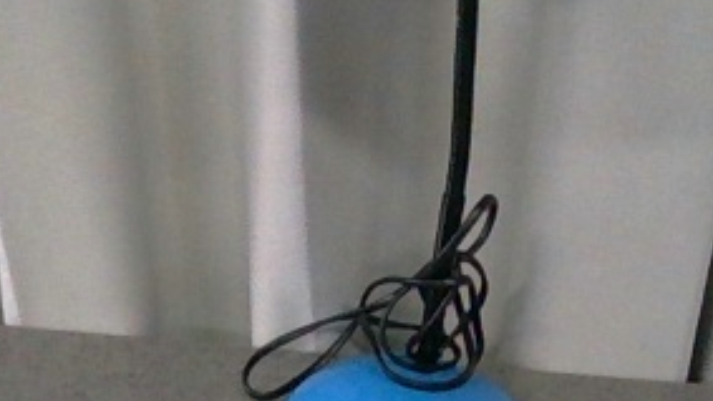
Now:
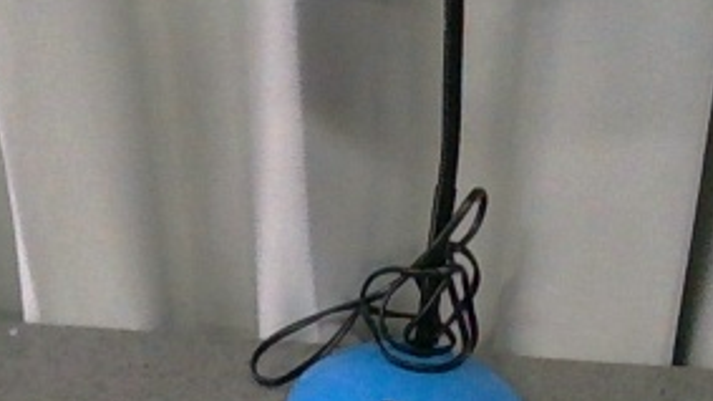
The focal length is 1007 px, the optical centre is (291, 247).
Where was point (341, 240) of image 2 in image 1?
[340, 246]
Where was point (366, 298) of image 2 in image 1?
[366, 308]
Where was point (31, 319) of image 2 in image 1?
[11, 321]
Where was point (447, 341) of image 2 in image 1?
[451, 356]
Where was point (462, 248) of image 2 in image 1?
[469, 258]
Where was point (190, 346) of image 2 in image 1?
[178, 355]
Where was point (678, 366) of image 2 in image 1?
[695, 384]
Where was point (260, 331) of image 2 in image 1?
[253, 340]
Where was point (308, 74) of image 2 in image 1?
[308, 70]
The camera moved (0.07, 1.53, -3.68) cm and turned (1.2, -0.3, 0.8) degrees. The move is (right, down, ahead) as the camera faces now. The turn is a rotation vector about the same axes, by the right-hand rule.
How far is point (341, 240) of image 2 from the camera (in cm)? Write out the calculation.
In image 1: (340, 246)
Lens distortion: small
With the camera's turn undone = (340, 246) rotated by (-1.2, 0.3, -0.8) degrees = (345, 266)
Parallax in y = 266 − 240 = 26 px
Pixels from centre = 266 − 247 = 19 px
Depth = (focal length × move down − pixels from centre × move ahead) ÷ parallax = (1007 × 1.53 − 19 × (-3.68)) ÷ 26 = (1540.71 − (-69.92)) ÷ 26 = 1610.63 ÷ 26 = 61.9 cm
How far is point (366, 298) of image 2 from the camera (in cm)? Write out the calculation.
In image 1: (366, 308)
Lens distortion: small
With the camera's turn undone = (366, 308) rotated by (-1.2, 0.3, -0.8) degrees = (372, 328)
Parallax in y = 328 − 298 = 30 px
Pixels from centre = 328 − 247 = 81 px
Depth = (focal length × move down − pixels from centre × move ahead) ÷ parallax = (1007 × 1.53 − 81 × (-3.68)) ÷ 30 = (1540.71 − (-298.08)) ÷ 30 = 1838.79 ÷ 30 = 61.3 cm
